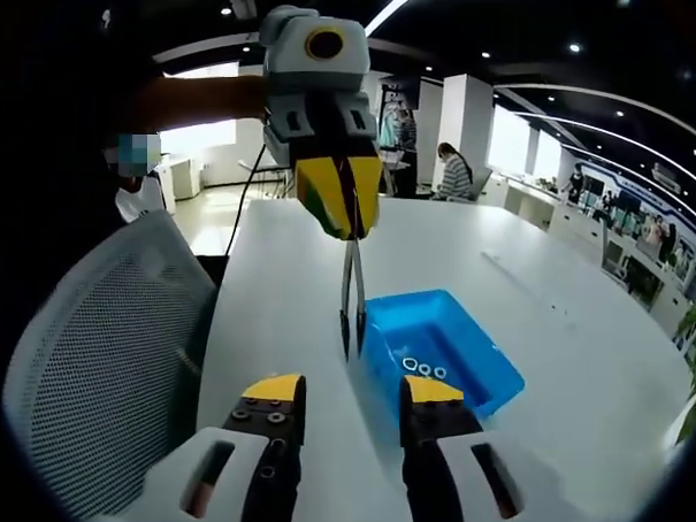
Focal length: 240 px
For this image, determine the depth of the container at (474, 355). Approximately 0.235 meters
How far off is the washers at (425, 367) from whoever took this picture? Approximately 0.246 meters
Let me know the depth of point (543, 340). Approximately 0.278 meters
